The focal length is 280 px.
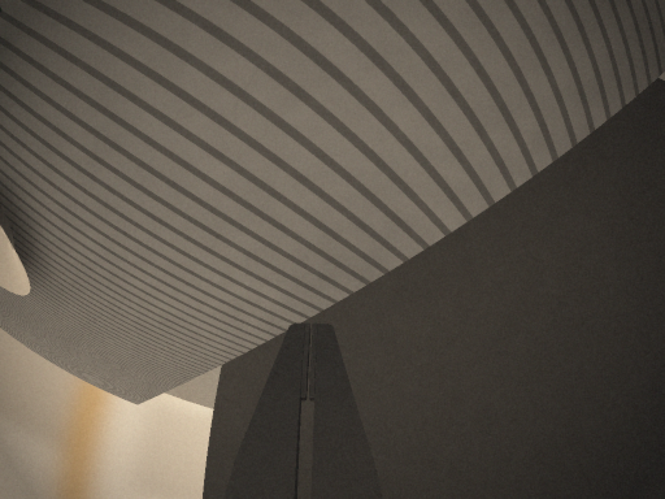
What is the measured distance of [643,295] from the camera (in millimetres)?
135

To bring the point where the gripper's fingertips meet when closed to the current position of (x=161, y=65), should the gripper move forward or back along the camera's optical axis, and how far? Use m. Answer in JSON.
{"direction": "back", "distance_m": 0.063}

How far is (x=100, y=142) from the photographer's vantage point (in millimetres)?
70

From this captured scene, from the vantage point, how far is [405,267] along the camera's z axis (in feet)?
1.31

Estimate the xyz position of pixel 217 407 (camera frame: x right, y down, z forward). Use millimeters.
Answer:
(-304, 417, 622)

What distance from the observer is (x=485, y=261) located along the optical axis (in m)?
0.30

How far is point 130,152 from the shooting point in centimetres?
7.5

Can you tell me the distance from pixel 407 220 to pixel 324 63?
0.06 m

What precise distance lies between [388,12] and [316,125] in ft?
0.12

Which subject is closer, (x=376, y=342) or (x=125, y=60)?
(x=125, y=60)

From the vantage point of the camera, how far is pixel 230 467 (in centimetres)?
44.7

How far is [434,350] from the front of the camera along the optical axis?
29.5 cm

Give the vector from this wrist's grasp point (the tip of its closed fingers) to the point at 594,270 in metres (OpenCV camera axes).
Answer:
(0.261, -0.013, 0.069)

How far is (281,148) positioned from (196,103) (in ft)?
0.10

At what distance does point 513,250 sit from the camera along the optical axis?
10.84 inches

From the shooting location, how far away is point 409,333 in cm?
33.4

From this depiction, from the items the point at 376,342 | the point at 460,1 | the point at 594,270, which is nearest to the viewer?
the point at 460,1

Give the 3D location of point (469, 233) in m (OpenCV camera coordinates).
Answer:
(0.179, -0.021, 0.338)

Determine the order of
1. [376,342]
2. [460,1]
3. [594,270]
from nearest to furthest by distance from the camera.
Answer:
[460,1] < [594,270] < [376,342]

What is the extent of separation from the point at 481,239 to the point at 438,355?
0.15 metres

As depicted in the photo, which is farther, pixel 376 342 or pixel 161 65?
pixel 376 342

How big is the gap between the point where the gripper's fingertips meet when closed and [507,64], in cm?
12.0

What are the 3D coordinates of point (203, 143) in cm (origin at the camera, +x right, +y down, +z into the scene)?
(-3.9, -3.2, 7.6)

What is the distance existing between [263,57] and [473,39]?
5.5cm

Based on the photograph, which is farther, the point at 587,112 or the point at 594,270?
the point at 594,270

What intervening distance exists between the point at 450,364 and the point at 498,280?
10.7 cm

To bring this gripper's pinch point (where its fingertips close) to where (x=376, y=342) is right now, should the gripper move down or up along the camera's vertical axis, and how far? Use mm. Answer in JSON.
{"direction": "down", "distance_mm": 94}
